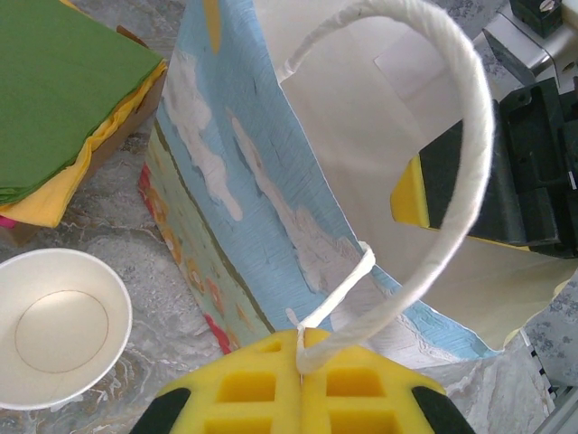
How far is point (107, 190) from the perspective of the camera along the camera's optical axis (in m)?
0.341

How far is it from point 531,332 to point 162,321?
2.052 feet

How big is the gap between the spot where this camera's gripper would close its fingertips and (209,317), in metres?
0.253

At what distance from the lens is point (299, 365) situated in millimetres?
71

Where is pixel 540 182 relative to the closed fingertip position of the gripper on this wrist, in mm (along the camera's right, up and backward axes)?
(92, 48, -40)

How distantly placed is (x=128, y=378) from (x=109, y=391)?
1.6cm

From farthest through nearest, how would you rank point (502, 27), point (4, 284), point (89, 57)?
point (89, 57) → point (4, 284) → point (502, 27)

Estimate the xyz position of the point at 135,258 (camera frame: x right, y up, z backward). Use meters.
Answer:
(-0.149, -0.038, -0.334)

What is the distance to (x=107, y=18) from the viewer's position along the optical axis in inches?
15.82

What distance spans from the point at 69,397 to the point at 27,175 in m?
0.162

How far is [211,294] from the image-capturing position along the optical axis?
294 mm

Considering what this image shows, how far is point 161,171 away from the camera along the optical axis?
11.10 inches

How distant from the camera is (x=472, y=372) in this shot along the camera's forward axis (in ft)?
1.568

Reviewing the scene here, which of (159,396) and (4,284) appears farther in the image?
(4,284)

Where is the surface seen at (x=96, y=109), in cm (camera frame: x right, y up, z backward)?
(-16.7, 9.1, -29.7)

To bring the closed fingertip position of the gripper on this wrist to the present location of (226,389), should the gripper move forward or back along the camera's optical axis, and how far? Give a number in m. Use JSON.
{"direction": "back", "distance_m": 0.025}

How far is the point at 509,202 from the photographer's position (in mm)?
137

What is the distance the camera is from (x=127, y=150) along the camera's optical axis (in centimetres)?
36.3

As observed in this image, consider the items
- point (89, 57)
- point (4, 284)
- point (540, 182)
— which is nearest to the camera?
point (540, 182)

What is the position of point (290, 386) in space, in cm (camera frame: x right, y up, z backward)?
(-0.1, -3.0, -6.4)

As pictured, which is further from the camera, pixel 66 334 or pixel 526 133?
pixel 66 334

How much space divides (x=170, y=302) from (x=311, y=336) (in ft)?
0.927

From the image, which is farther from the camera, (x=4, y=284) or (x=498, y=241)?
(x=4, y=284)

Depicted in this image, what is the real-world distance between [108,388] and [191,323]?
8.4 cm

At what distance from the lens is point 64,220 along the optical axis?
317 millimetres

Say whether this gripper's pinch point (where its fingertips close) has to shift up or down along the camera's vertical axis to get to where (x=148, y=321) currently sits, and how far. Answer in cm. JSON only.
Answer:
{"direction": "down", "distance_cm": 6.0}

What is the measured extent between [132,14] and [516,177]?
0.457 metres
